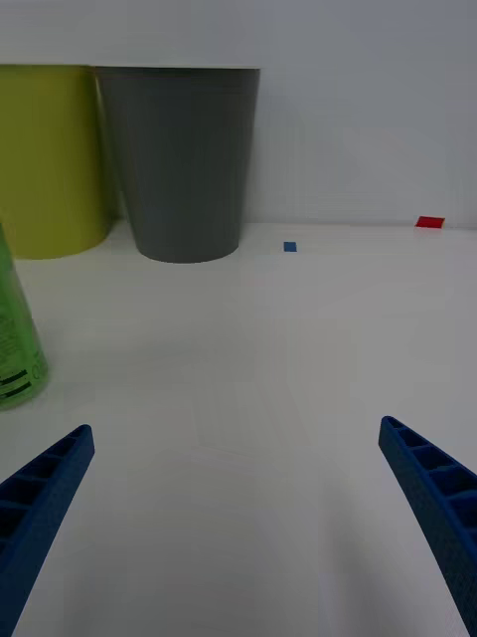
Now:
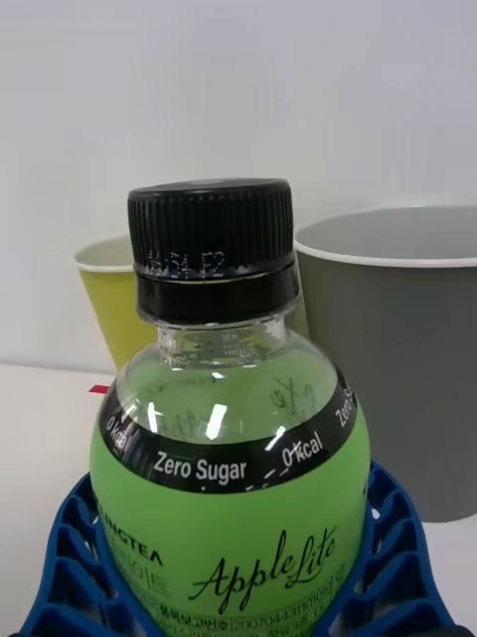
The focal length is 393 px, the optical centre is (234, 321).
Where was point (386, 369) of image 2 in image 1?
[148, 144]
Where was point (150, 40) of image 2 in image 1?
out of view
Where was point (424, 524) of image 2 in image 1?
[188, 264]
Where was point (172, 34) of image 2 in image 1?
out of view
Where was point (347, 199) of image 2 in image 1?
[145, 55]
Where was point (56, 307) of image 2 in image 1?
out of view
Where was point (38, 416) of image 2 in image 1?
out of view
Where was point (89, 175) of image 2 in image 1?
out of view
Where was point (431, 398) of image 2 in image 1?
[175, 164]
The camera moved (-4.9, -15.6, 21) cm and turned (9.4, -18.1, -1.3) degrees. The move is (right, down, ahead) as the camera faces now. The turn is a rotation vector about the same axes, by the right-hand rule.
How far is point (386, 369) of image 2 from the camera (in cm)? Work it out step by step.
Match in image 1: (148, 144)
Lens distortion: small
With the camera's turn undone = (148, 144) rotated by (-9.4, 18.1, 1.3) degrees = (278, 219)
Disparity in y = 219 - 369 = -150 px
Pixels from centre = 219 - 321 = -102 px
Depth = (focal length * move down - pixels from centre * move ahead) / disparity = (393 * (-15.6) - (-102) * 21) / (-150) = (-6130.8 - (-2142)) / (-150) = -3988.8 / (-150) = 26.6 cm
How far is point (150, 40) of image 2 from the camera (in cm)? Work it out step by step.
Match in image 1: out of view, so can't triangulate
Depth by eye ~ 39.6 cm
